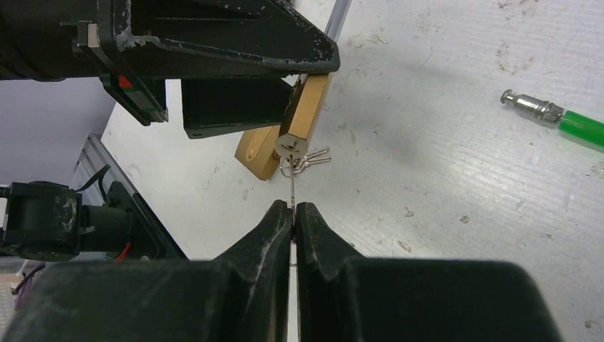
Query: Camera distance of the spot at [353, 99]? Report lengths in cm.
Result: 27 centimeters
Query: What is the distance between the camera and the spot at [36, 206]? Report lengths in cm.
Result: 35 centimeters
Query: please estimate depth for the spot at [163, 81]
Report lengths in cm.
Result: 16 centimeters
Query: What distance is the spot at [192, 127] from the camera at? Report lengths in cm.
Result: 18 centimeters
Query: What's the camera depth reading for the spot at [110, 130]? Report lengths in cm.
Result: 59 centimeters
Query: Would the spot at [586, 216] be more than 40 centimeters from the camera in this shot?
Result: no
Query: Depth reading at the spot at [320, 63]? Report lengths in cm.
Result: 13 centimeters
